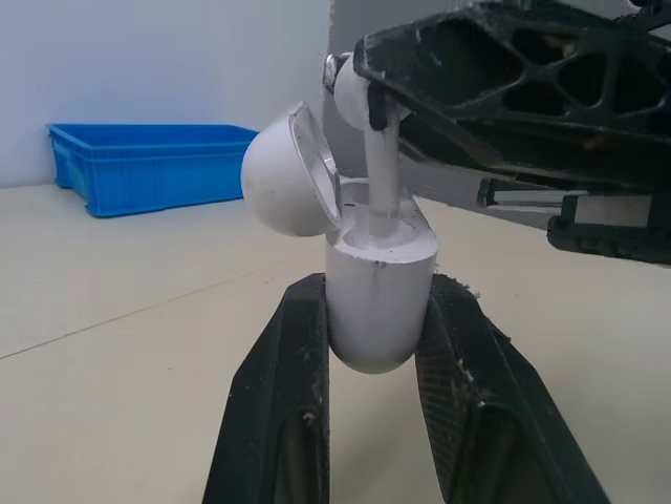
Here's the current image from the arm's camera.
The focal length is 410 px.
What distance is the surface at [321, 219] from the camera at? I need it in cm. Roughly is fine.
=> It's about 7 cm away.
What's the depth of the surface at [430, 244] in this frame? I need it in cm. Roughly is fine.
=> It's about 7 cm away.
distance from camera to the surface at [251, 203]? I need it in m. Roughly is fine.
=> It's about 0.07 m away.
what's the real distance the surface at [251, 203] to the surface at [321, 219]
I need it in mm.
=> Estimated: 12 mm.
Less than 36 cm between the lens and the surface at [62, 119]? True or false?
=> False
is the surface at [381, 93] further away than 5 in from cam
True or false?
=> False
